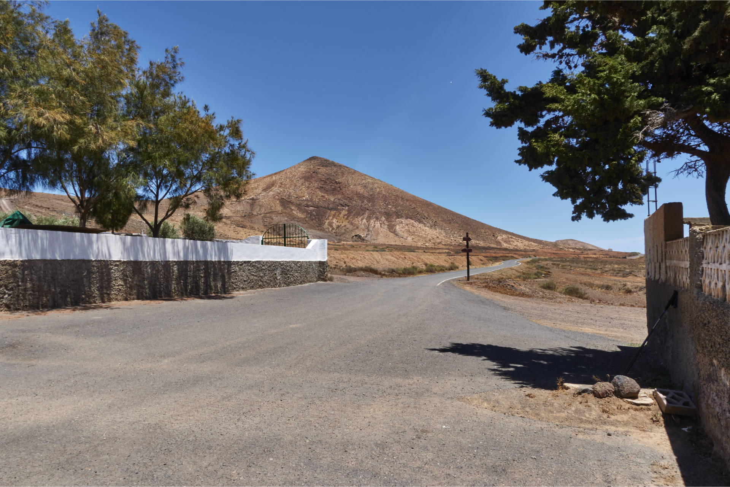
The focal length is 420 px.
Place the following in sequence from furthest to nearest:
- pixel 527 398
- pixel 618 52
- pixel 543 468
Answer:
1. pixel 618 52
2. pixel 527 398
3. pixel 543 468

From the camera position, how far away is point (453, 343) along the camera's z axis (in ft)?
31.4

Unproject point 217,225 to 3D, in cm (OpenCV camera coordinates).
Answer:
(-2434, -301, 6888)

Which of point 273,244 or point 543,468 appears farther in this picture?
point 273,244

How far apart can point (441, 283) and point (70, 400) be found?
26.8 meters

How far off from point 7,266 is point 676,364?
1490cm

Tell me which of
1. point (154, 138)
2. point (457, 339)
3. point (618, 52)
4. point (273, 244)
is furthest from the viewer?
point (273, 244)

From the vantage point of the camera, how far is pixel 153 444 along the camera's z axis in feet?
13.1

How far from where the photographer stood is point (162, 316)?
11812 mm

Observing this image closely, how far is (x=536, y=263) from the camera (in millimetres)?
74375

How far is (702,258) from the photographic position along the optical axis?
523 cm

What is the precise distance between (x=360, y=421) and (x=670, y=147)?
708cm

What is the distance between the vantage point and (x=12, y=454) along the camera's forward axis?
3.73 metres

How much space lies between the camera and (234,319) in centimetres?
1191

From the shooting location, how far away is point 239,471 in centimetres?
356

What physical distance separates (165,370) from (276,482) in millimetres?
3928

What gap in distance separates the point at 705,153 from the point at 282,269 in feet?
67.5

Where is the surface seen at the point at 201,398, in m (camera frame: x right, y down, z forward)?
(-2.09, 1.98, 5.34)

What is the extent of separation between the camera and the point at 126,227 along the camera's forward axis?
2068 inches

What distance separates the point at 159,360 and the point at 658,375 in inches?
333

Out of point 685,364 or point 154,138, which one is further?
point 154,138

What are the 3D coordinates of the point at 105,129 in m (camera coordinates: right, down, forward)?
(-9.04, -3.97, 14.54)

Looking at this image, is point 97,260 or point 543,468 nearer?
point 543,468
